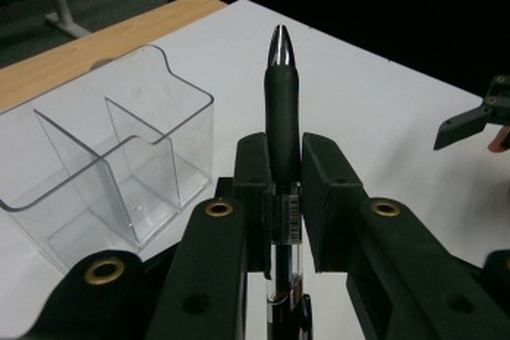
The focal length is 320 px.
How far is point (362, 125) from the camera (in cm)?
34.6
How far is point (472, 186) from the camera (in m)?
0.304
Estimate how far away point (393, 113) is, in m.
0.363
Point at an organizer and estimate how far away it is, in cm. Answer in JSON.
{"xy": [94, 156], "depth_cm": 15.8}
